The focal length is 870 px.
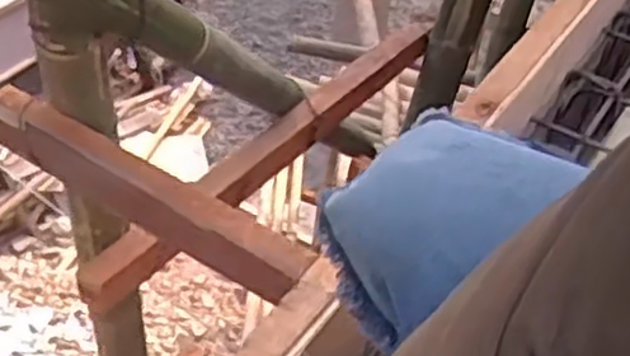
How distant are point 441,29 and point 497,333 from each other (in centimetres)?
112.6

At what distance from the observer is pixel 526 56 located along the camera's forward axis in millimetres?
1084

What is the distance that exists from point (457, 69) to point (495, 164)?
3.364 ft

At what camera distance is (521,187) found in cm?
50.7

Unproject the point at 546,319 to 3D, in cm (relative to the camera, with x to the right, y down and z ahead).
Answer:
(9.5, 5.8, 35.6)

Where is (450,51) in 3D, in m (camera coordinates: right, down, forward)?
(0.231, -0.216, 1.489)

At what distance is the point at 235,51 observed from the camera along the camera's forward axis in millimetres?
1030

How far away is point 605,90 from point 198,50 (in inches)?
24.97

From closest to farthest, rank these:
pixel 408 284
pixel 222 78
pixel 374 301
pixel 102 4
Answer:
pixel 408 284 → pixel 374 301 → pixel 102 4 → pixel 222 78

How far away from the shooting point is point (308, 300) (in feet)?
2.438

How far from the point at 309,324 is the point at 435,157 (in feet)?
0.856

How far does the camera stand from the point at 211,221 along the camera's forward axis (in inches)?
31.92

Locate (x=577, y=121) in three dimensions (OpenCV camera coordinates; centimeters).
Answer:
(38.8, -8.4, 128.6)

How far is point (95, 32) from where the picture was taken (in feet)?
2.708

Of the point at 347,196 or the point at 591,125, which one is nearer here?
the point at 347,196

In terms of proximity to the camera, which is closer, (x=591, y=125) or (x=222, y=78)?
(x=222, y=78)

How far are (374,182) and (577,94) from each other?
832 millimetres

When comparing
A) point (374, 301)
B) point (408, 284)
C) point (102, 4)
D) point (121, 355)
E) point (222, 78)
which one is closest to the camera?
point (408, 284)

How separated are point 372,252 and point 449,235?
1.97 inches

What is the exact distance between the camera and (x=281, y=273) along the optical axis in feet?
2.555

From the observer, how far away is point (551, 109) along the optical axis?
4.156ft

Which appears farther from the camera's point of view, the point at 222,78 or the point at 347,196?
the point at 222,78

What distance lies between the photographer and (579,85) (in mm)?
1261
